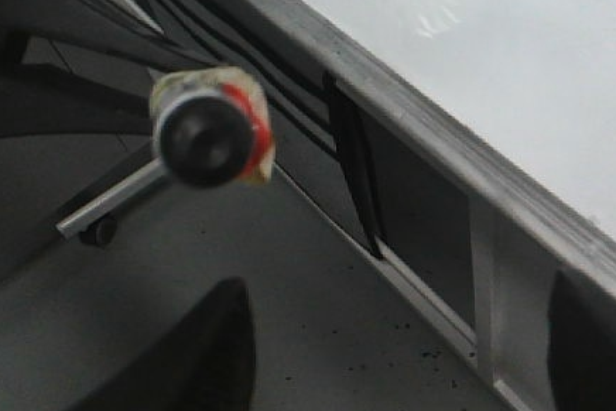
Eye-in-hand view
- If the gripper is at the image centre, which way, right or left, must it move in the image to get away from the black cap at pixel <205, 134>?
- Right
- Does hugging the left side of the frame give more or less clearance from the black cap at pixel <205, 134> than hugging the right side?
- Less
